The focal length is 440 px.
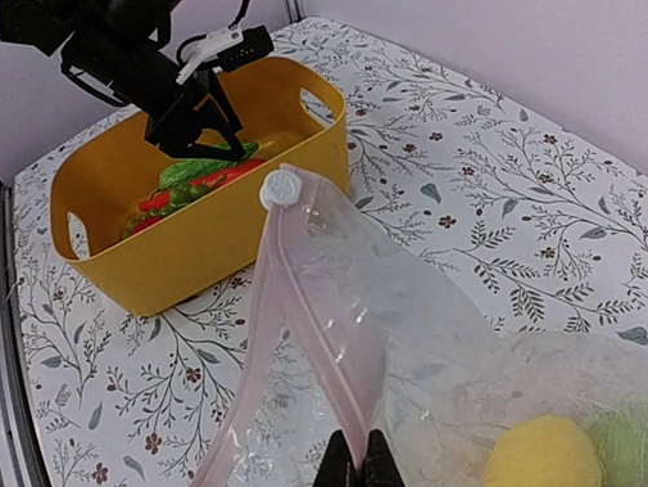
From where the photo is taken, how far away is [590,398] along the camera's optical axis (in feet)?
0.90

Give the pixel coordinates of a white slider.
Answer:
(280, 189)

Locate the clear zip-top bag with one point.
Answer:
[453, 354]

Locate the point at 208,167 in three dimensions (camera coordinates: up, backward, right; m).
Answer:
(0.090, -0.509, -0.139)

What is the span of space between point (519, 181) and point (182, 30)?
70.1cm

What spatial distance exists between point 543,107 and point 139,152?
1.730ft

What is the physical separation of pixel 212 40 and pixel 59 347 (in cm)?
36.2

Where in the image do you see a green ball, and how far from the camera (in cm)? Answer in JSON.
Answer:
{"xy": [639, 458], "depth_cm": 23.4}

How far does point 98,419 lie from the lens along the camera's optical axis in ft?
1.17

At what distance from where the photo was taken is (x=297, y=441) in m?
0.31

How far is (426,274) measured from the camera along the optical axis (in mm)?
393

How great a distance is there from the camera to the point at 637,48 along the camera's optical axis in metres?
0.35

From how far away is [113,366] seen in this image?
0.39 meters

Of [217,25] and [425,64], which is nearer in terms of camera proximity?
[425,64]

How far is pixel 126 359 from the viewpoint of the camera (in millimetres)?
397

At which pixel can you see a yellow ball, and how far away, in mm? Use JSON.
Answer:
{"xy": [543, 468], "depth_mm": 210}

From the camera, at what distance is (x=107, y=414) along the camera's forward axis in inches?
14.17

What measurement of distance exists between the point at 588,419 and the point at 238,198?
1.082ft

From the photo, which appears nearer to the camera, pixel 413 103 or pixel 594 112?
pixel 594 112

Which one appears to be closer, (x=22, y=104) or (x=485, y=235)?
(x=485, y=235)

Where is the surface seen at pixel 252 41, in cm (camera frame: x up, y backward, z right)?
(18.3, -36.7, -6.8)
